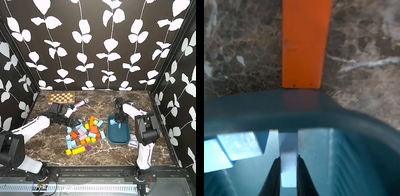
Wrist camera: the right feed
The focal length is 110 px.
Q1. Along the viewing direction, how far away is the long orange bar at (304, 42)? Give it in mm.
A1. 75

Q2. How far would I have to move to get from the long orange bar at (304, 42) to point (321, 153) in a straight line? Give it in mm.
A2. 109

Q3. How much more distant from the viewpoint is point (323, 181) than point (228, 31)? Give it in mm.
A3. 69

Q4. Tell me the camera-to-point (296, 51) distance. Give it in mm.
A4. 77

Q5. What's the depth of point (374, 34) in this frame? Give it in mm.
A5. 93

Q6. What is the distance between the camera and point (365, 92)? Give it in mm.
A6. 110

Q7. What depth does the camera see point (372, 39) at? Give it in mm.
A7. 94

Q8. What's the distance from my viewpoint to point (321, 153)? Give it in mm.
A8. 128

